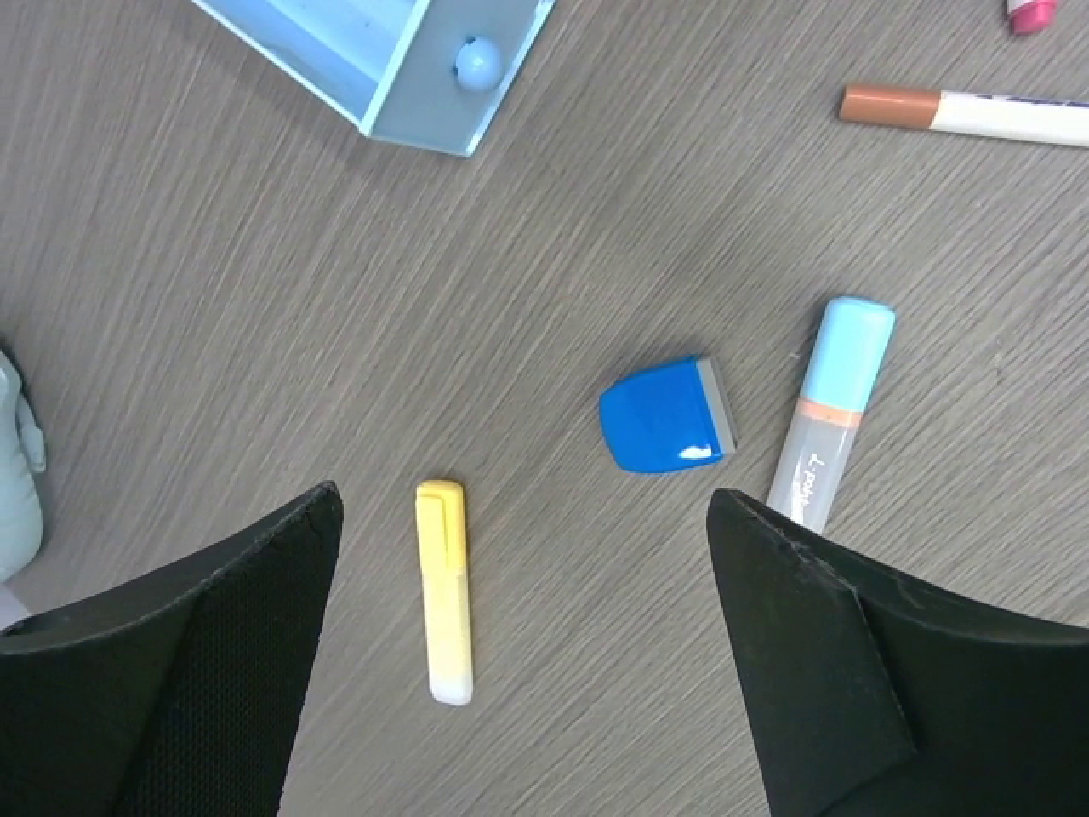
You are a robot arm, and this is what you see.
| the blue block vs the yellow marker nearer | the blue block |
| the pale blue tube camera depth | 24.7cm |
| the blue block width | 5.1cm |
| the yellow marker aperture needed | 2.3cm |
